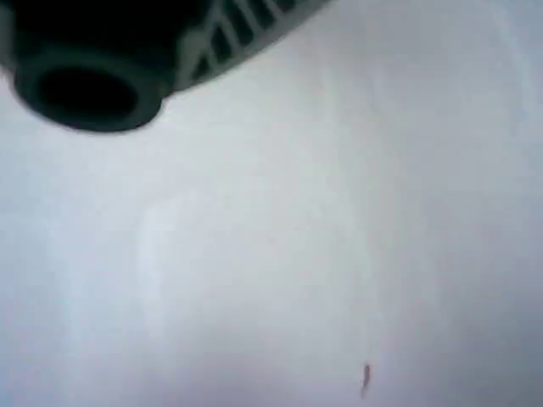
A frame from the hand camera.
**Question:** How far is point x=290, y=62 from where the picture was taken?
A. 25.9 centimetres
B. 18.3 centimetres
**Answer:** B.

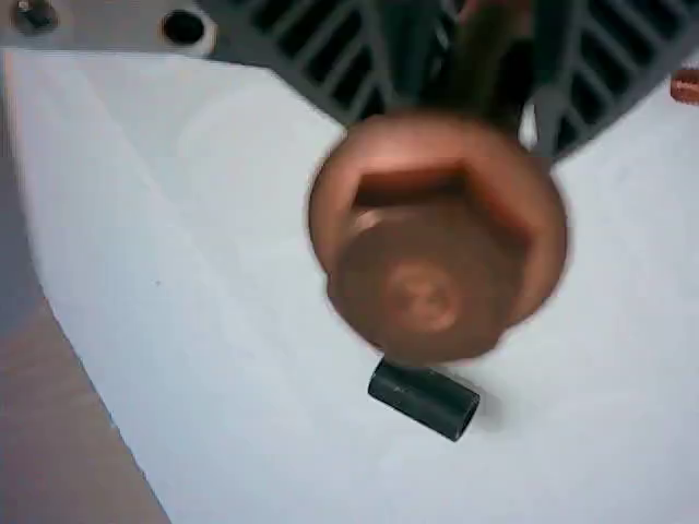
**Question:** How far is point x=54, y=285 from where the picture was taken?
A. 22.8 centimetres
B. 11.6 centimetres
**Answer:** A.

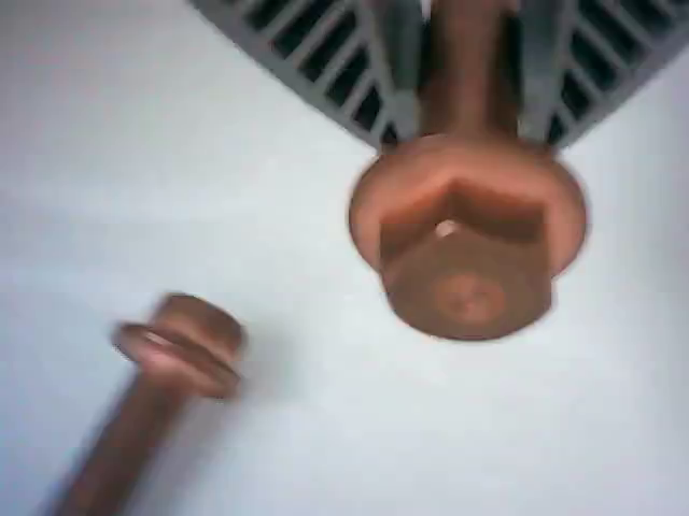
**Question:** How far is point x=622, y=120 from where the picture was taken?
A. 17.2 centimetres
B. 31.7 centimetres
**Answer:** A.

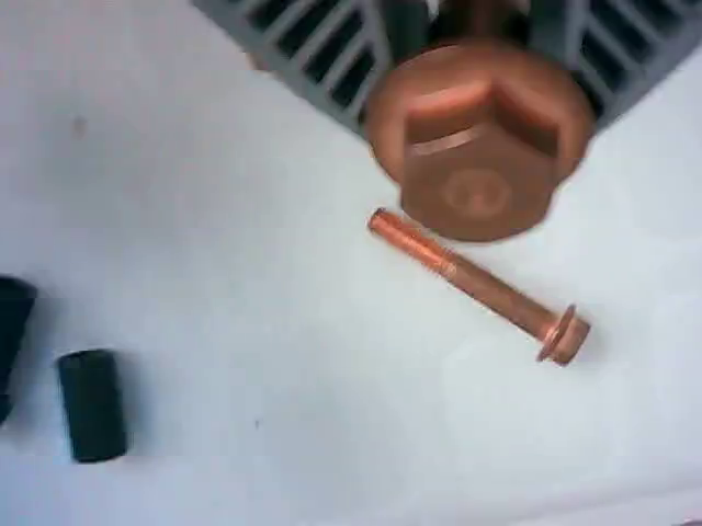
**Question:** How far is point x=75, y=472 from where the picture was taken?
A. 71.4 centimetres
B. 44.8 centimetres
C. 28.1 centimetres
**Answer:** C.

